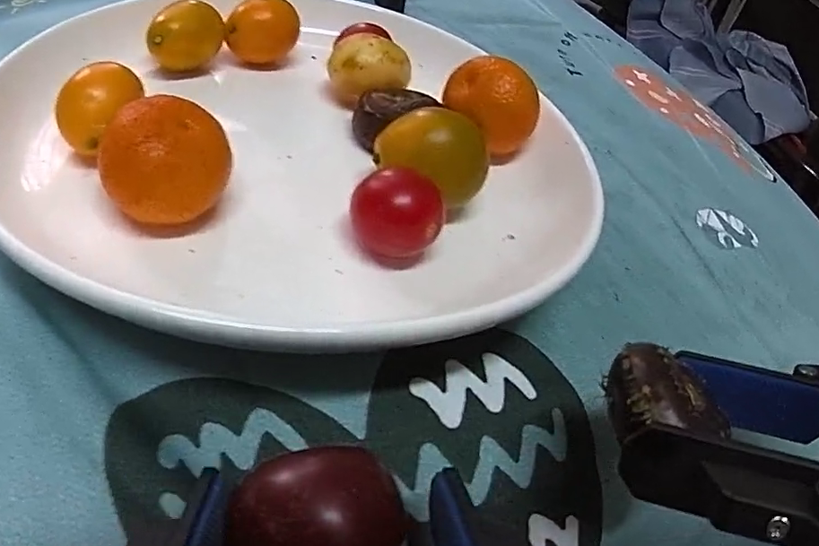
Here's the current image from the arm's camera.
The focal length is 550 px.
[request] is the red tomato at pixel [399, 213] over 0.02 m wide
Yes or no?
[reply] yes
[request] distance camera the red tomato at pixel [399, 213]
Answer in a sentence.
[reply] It's 0.166 m away.
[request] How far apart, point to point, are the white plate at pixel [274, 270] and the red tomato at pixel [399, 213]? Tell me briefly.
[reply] ~0.043 m
